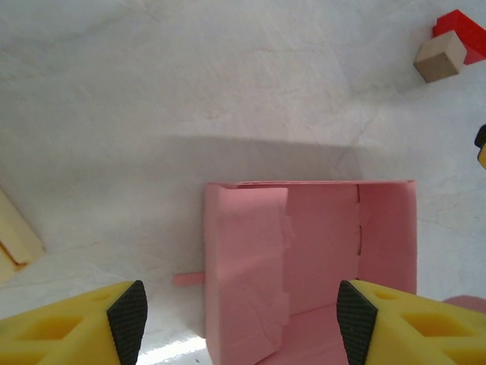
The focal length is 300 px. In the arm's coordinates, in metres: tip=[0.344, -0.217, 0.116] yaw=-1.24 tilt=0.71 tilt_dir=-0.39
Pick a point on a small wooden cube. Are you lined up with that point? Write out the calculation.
Small wooden cube: pixel (440, 57)
Where the gripper would land if it went straight down: (159, 252)
Offset right in the picture ≈ 0.252 m
Offset up in the picture ≈ 0.162 m
Picture right, in the arm's axes = (cos(yaw), sin(yaw)) = (cos(-1.24), sin(-1.24)) = (0.325, -0.946)
Picture up, in the arm's axes = (-sin(yaw), cos(yaw)) = (0.946, 0.325)
Move = offset right * picture right + offset up * picture up = 0.252 * (0.325, -0.946) + 0.162 * (0.946, 0.325) = (0.235, -0.186) m
New position = tip + move = (0.344, -0.217) + (0.235, -0.186) = (0.579, -0.403) m
Distance to move = sqrt(0.235^2 + (-0.186)^2) = 0.300 m
Lined up (within 0.02 m)? 0.300 >= 0.02, so no
